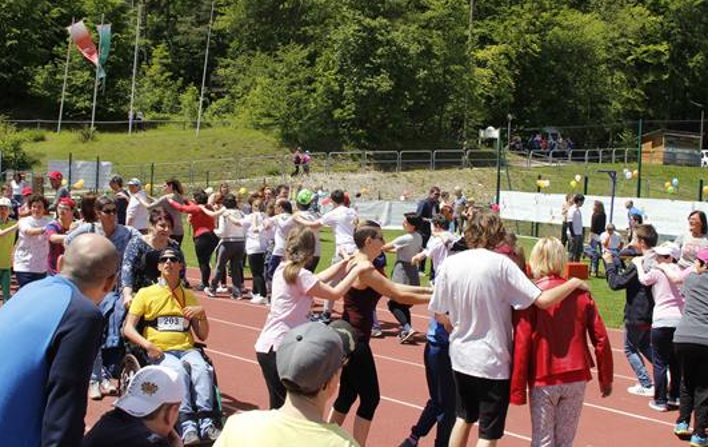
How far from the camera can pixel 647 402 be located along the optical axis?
32.4ft

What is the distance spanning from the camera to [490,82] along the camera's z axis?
66.5m

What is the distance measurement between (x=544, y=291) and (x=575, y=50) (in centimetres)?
6517

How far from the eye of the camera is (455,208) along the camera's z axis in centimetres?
2377

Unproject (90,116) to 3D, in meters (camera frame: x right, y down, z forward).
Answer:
(-19.24, -7.77, 71.40)

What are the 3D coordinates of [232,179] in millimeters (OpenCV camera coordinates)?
(-6066, -2199, 48612)

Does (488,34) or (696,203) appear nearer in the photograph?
(696,203)

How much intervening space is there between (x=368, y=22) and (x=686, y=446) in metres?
50.8

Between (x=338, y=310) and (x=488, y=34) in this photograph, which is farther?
(x=488, y=34)

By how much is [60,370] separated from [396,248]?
8313mm

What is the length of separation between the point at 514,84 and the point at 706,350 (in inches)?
2420

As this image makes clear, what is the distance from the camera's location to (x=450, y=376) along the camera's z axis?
7484mm

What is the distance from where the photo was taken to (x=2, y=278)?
1340 centimetres

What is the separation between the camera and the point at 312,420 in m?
3.13

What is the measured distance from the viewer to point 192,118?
70.4 meters

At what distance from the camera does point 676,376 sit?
9.16 m

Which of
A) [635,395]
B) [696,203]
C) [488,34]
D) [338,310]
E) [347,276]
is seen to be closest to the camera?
[347,276]

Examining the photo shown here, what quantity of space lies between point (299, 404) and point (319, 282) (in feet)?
12.9

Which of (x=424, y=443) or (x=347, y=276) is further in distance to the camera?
(x=424, y=443)

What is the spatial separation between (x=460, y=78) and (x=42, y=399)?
190ft

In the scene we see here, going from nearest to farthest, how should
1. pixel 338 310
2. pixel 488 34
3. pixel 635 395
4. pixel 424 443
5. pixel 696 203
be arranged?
pixel 424 443, pixel 635 395, pixel 338 310, pixel 696 203, pixel 488 34

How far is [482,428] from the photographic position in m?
6.15

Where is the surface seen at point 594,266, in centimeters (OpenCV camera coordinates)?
(555, 99, 2203)
